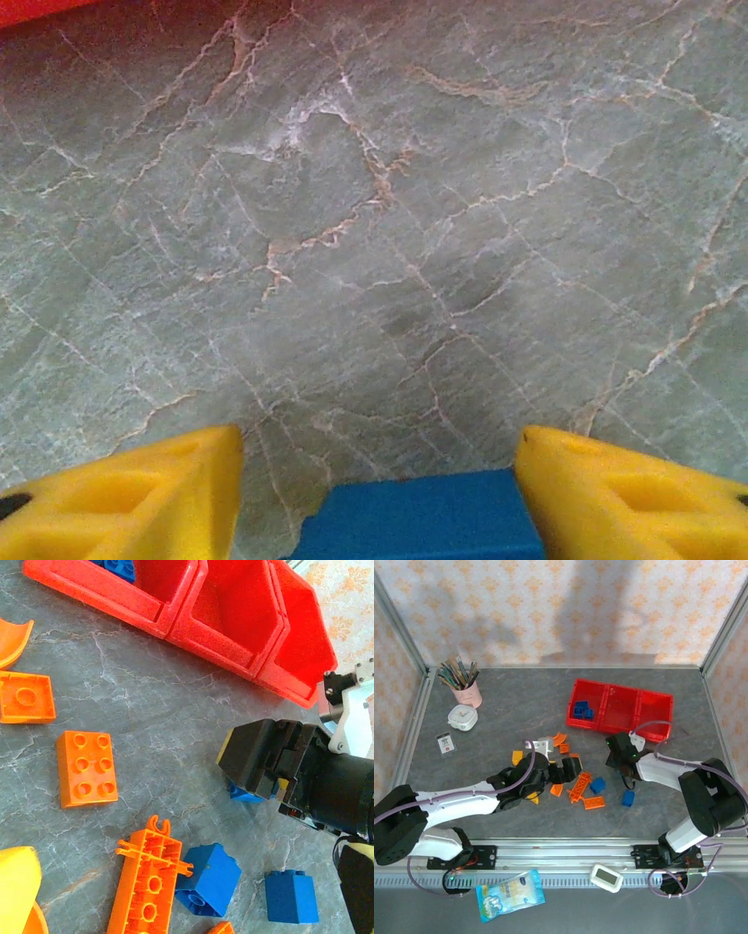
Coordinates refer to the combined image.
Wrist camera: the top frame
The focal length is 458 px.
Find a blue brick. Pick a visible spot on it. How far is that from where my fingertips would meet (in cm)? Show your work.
Where the fingertips would meet: at (380, 447), depth ~ 9.3 cm
Blue brick: at (415, 523), depth ~ 7.5 cm
Forward = object depth - fingertip depth = 7.5 - 9.3 = -1.8 cm
Right of the fingertips ~ 0.6 cm
Down from the fingertips ~ 0.6 cm
Distance = sqrt(forward**2 + right**2 + down**2) = sqrt((-1.8)**2 + 0.6**2 + 0.6**2) = 2.0 cm
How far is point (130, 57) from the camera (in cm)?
11.4
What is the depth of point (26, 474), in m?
0.109
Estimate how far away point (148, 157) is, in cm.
11.1
